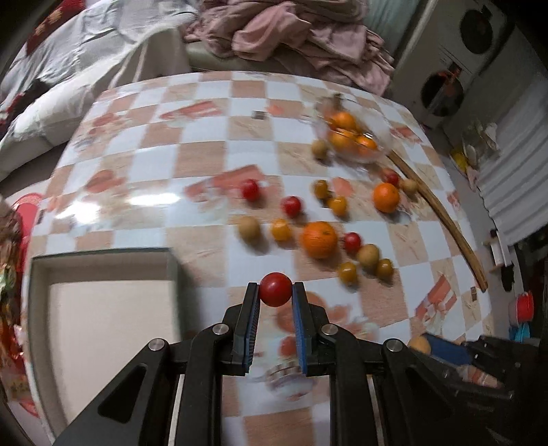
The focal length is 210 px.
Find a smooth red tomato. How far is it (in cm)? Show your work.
Location: (275, 289)
Endpoints: (275, 272), (275, 307)
Size in pixels = 307 − 272 = 35 px
True size ≈ 2.0 cm
Distance from the camera = focal length × true size / size in pixels = 210 × 2.0 / 35 = 12.0 cm
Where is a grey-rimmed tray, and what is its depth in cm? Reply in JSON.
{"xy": [173, 271], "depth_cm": 15.7}
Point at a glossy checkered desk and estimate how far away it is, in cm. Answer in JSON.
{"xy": [206, 161], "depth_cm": 24.1}
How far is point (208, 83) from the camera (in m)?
0.316
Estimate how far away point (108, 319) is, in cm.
14.6
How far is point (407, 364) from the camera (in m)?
0.049
